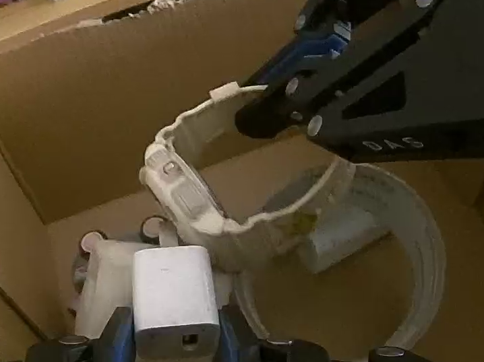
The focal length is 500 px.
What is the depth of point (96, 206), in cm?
29.3
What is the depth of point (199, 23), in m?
0.22
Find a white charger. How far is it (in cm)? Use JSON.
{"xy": [173, 291], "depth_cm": 13.9}
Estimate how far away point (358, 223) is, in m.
0.22
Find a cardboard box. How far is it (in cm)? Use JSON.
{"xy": [18, 163], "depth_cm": 25.1}
